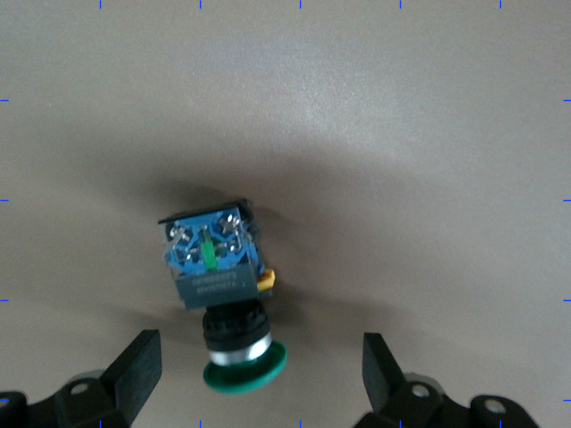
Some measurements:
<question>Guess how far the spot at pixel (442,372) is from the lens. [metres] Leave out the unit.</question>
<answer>0.177</answer>
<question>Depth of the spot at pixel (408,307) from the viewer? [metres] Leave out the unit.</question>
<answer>0.170</answer>
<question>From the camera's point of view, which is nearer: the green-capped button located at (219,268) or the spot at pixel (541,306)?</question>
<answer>green-capped button located at (219,268)</answer>
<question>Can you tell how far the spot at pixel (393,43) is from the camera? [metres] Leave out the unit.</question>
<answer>0.147</answer>
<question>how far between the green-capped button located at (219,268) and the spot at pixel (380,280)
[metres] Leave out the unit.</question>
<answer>0.079</answer>
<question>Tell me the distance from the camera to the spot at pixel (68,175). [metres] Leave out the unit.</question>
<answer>0.161</answer>
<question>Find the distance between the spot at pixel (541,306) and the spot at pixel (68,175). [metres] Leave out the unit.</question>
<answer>0.237</answer>
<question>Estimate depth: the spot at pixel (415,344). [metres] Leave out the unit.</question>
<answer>0.174</answer>
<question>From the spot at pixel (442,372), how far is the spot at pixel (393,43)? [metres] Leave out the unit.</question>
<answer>0.162</answer>
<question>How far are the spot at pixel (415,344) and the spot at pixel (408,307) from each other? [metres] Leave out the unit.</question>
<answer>0.021</answer>
